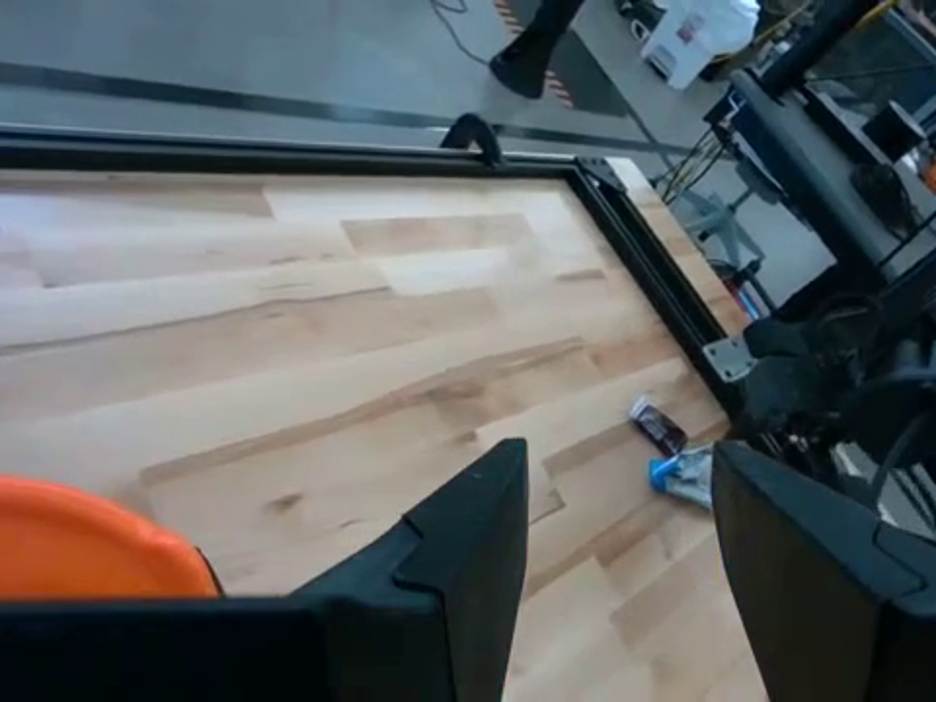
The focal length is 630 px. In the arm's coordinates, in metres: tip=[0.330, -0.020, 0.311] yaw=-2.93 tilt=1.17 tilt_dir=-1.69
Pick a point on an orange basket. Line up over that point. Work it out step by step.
Orange basket: at (38, 543)
Going straight down, the gripper lands: below the image
Gap right in the image ≈ -0.090 m
Gap up in the image ≈ 0.035 m
Image right, in the arm's axes = (cos(yaw), sin(yaw)) = (cos(-2.93), sin(-2.93)) = (-0.978, -0.210)
Image up, in the arm's axes = (-sin(yaw), cos(yaw)) = (0.210, -0.978)
Move = gap right × image right + gap up × image up = -0.090 × (-0.978, -0.210) + 0.035 × (0.210, -0.978) = (0.095, -0.015) m
Target = tip + move = (0.330, -0.020) + (0.095, -0.015) = (0.425, -0.035) m
Distance to move = √(0.095² + (-0.015)²) = 0.096 m
Lined up before the move (within 0.02 m)? 0.096 ≥ 0.02, so no
